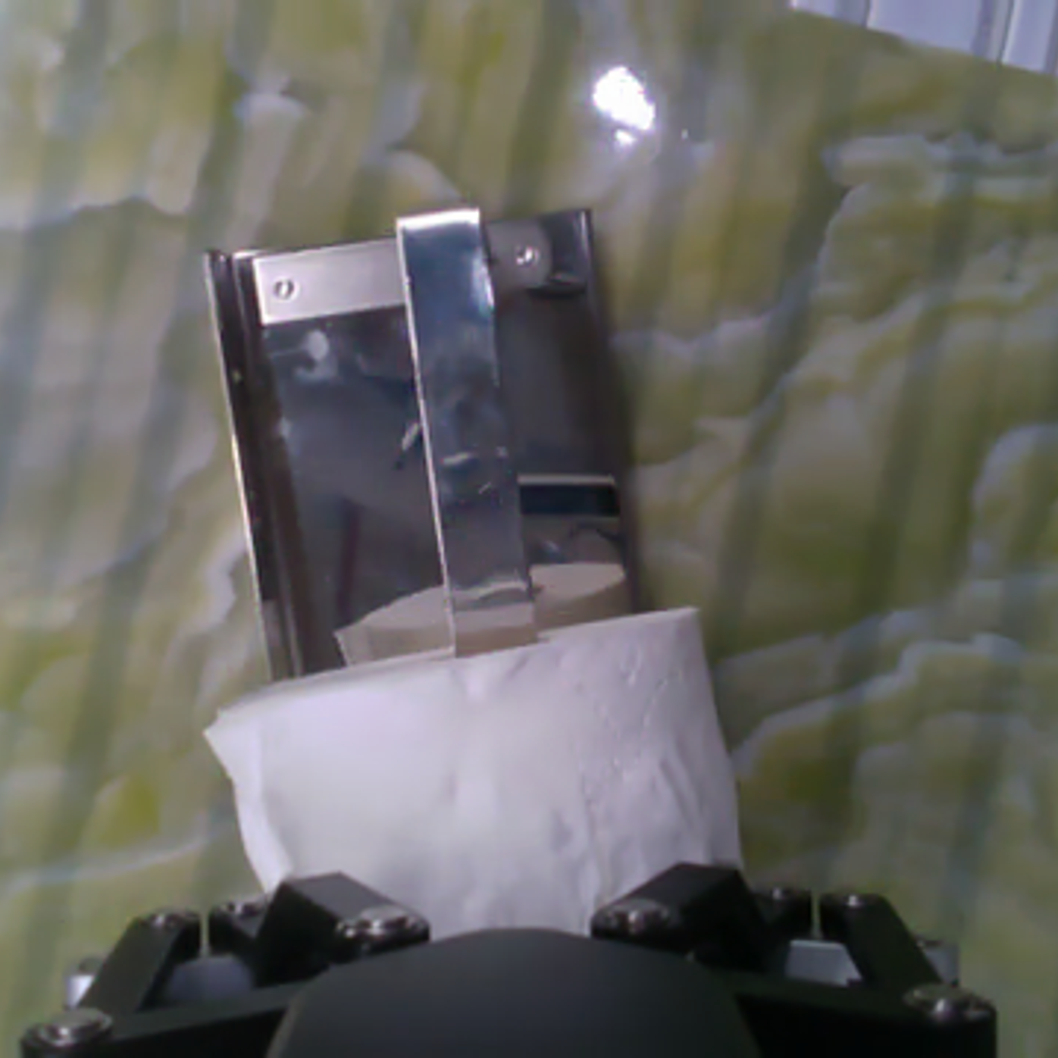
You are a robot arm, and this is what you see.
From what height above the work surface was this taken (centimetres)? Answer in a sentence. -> It's 36.1 cm up.
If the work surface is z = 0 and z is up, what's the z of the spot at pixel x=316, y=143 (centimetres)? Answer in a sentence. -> It's 0.0 cm up.
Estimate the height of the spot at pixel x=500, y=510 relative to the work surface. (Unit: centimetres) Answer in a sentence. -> It's 8.3 cm up.
